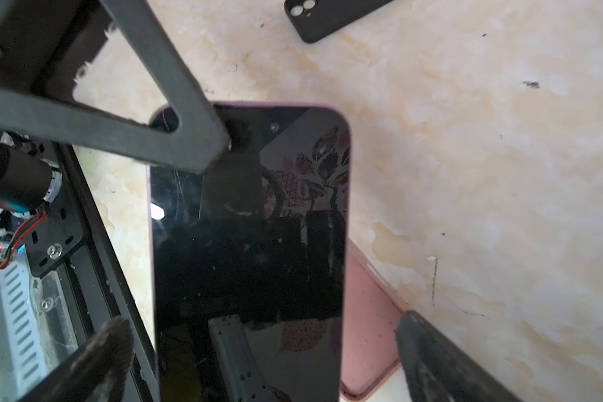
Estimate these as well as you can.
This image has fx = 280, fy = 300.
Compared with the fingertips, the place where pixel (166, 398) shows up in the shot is lower.
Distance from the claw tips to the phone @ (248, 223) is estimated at 3.4 cm.
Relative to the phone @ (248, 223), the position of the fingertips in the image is lower.
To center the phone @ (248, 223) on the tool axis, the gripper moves 0.4 cm left and 2.9 cm up.
